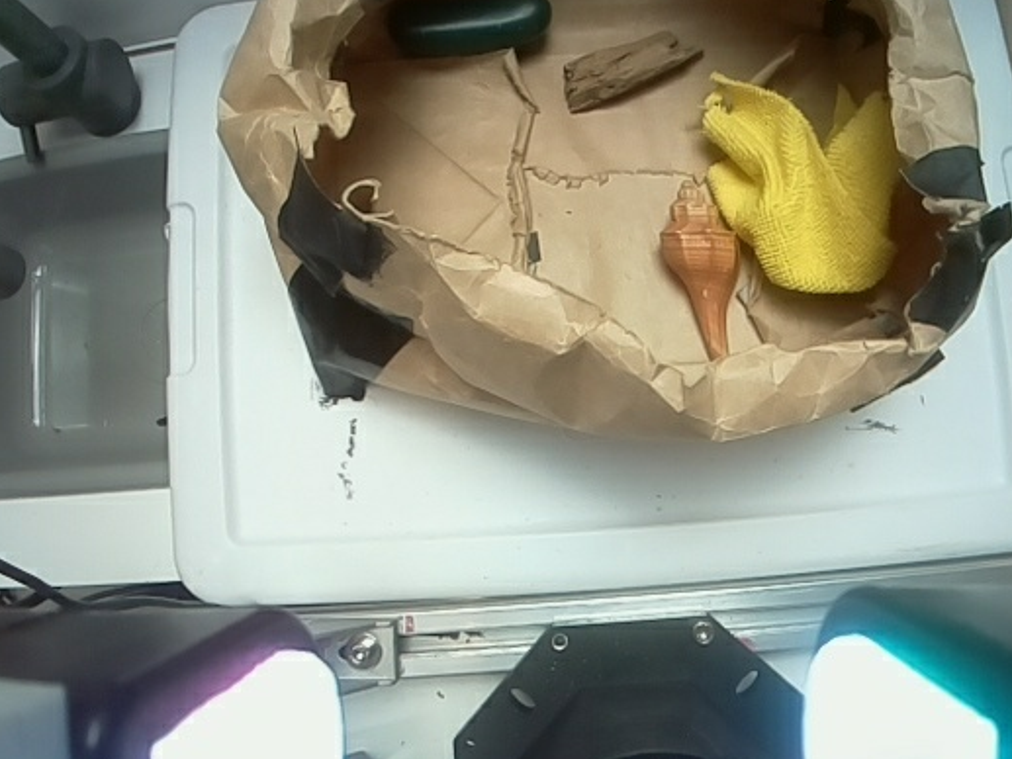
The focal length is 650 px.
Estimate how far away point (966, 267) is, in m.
0.180
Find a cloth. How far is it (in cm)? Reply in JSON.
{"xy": [807, 188], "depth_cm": 25.2}
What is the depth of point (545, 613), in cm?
27.7
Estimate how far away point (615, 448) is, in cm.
27.9
